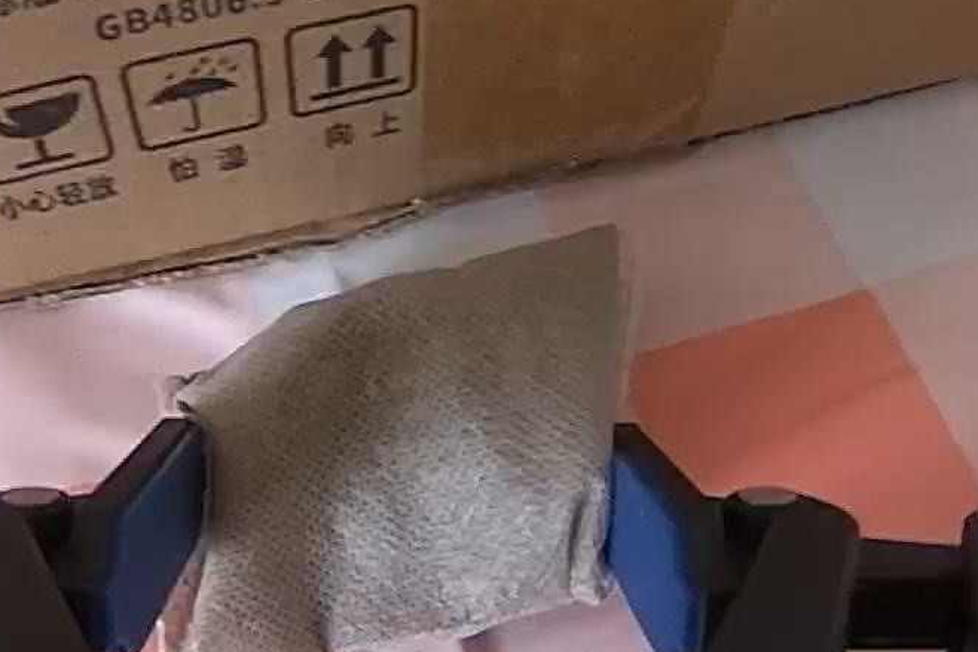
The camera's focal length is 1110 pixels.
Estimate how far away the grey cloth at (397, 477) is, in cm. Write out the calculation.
Real size ≈ 5.1 cm
Edges: (352, 290), (437, 640)
Size in pixels = √((437 − 352)² + (640 − 290)²) = 360 px
Depth = focal length × real size ÷ size in pixels = 1110 × 5.1 ÷ 360 = 15.7 cm
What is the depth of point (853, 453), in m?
0.177
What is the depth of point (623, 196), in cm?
21.2
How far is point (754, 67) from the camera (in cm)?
19.8
